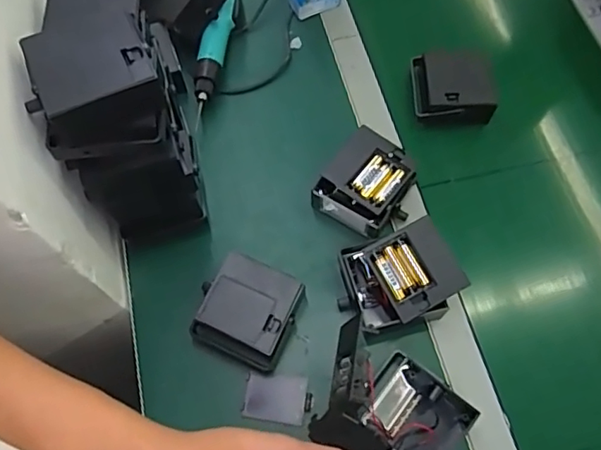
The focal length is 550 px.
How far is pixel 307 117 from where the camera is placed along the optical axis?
0.68 metres

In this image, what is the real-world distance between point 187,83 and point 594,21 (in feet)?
1.87

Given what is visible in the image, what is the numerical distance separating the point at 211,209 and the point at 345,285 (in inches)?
7.14

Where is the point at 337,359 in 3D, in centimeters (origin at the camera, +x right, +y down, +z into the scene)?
(3.7, 13.4, 55.4)

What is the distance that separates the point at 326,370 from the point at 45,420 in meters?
0.29

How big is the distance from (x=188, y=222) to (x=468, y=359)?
324 millimetres

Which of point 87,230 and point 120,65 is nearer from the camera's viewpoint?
point 120,65

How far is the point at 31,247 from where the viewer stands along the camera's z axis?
1.383ft

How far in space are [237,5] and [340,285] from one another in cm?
39.4

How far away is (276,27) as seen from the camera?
29.53 inches

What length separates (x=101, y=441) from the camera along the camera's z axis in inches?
12.71

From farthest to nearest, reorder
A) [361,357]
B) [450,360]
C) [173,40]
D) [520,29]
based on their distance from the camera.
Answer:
[520,29]
[173,40]
[450,360]
[361,357]

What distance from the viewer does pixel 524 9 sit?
919 millimetres

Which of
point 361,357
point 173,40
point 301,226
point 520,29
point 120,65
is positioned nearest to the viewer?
point 120,65

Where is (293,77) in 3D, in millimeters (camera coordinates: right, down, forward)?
(-9, -193, 712)

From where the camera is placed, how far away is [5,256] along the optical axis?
0.42 metres

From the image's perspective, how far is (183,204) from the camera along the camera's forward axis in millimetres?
569

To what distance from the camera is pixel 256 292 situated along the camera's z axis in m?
0.55

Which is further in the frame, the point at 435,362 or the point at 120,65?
the point at 435,362

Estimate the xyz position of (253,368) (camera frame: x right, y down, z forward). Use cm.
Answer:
(-4.8, 14.6, 56.5)

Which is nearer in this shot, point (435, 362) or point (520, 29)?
point (435, 362)

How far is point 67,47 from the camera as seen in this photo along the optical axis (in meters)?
0.43

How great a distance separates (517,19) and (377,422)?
0.75m
